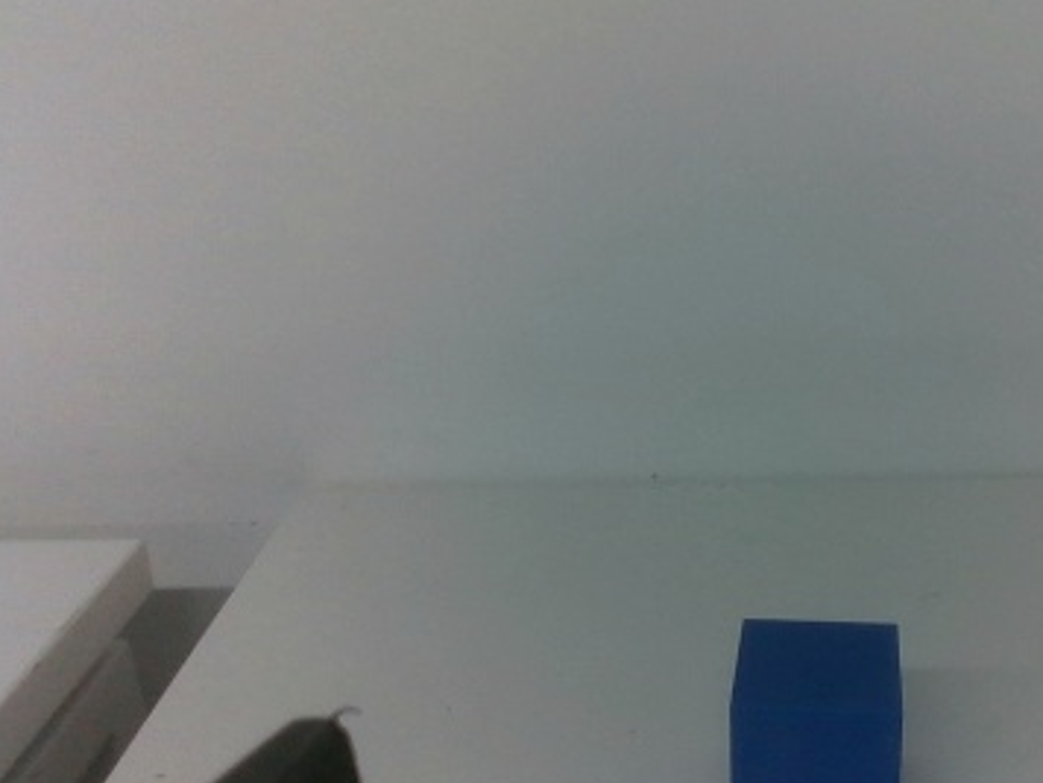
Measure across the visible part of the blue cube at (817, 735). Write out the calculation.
Actual span ≈ 4.9 cm
Opposite edges: (729, 733), (899, 738)
Span in the image = √((899 - 729)² + (738 - 733)²) = 170 px
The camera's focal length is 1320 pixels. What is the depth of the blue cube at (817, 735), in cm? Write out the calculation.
Depth = focal length · actual span / span in the image = 1320 · 4.9 / 170 = 38.0 cm
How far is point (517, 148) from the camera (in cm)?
58.4
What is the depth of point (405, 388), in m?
0.631
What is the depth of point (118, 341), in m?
0.622
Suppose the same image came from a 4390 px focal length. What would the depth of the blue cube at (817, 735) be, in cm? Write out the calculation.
Depth = focal length · actual span / span in the image = 4390 · 4.9 / 170 = 126.5 cm
